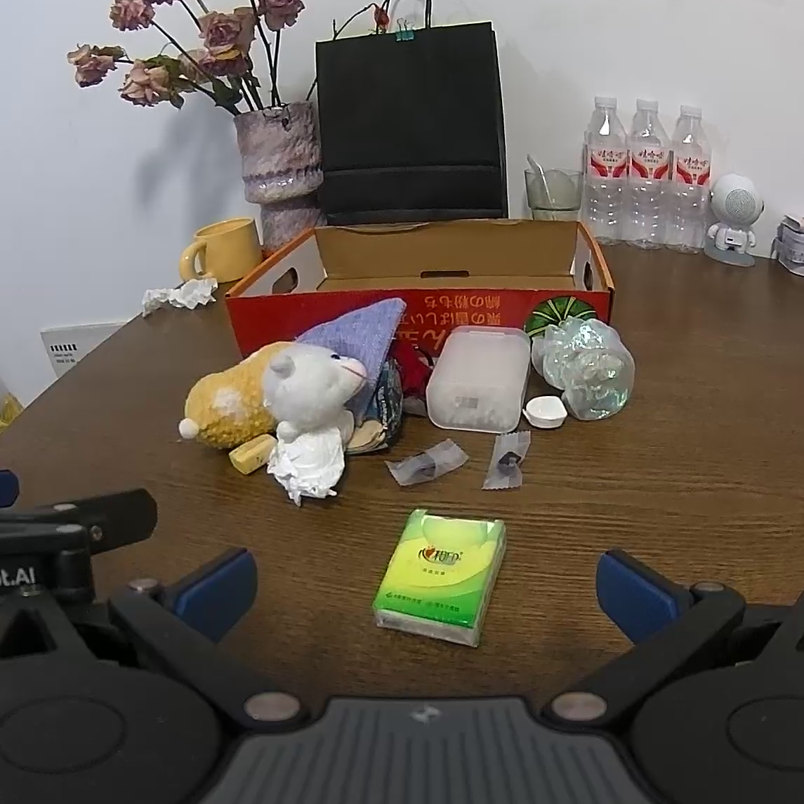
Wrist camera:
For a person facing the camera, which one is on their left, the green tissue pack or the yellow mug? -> the green tissue pack
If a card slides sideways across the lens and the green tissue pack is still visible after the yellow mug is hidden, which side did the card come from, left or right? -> left
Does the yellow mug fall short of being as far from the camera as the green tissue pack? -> no
